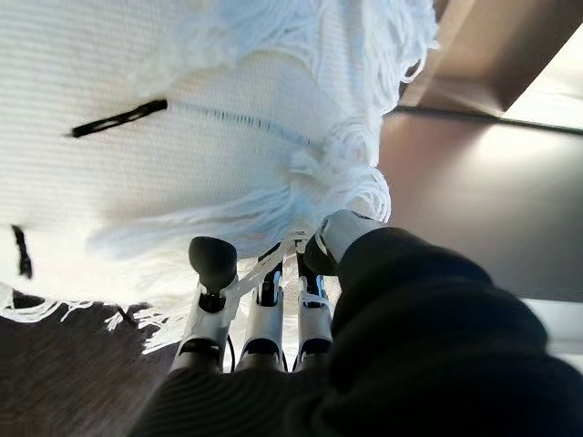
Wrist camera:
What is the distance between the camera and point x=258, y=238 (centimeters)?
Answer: Point x=258, y=238 sits 14.5 cm from the camera.
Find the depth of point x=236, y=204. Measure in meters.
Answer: The distance from the camera to point x=236, y=204 is 0.143 m.
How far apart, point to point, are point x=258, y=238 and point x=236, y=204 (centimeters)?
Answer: In the real scene, point x=258, y=238 and point x=236, y=204 are separated by 2.1 cm, point to point.
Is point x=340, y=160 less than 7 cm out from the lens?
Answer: Nope.
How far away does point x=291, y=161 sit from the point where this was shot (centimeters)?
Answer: Point x=291, y=161 sits 14.4 cm from the camera.
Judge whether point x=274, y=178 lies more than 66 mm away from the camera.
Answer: Yep.
